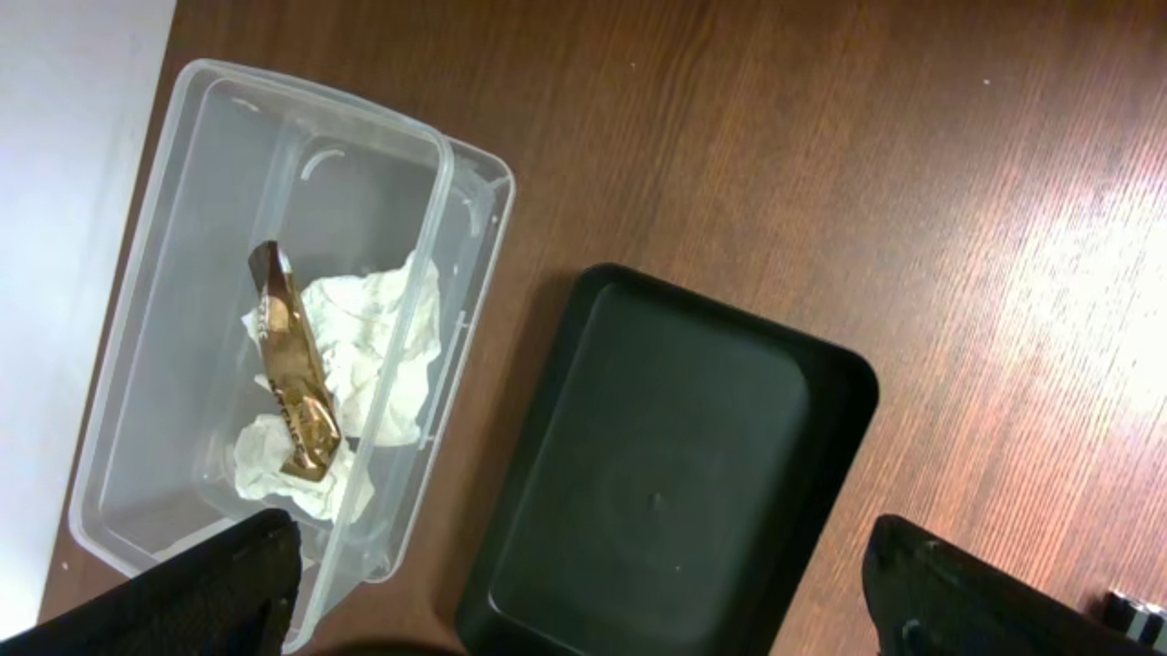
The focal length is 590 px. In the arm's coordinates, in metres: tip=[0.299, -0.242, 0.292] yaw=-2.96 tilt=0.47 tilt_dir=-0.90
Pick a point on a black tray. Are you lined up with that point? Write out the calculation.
Black tray: at (699, 418)
Where the gripper would land: (686, 375)
Offset right in the image ≈ 0.008 m
Offset up in the image ≈ -0.028 m
Image right, in the arm's axes = (cos(yaw), sin(yaw)) = (cos(-2.96), sin(-2.96)) = (-0.984, -0.181)
Image up, in the arm's axes = (-sin(yaw), cos(yaw)) = (0.181, -0.984)
Move = offset right · image right + offset up · image up = 0.008 · (-0.984, -0.181) + (-0.028) · (0.181, -0.984) = (-0.013, 0.026) m
New position = tip + move = (0.299, -0.242) + (-0.013, 0.026) = (0.286, -0.216) m
Length of the move = √((-0.013)² + 0.026²) = 0.029 m
Lined up (within 0.02 m)? 0.029 ≥ 0.02, so no
